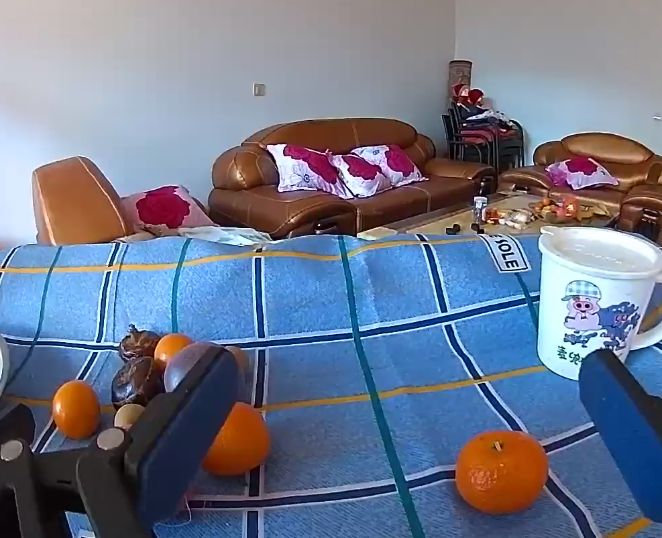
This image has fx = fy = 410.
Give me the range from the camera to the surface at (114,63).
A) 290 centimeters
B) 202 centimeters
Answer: B
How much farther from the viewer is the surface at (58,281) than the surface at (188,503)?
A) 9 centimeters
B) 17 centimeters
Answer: B
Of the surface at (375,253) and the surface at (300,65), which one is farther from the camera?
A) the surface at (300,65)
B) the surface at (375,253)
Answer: A
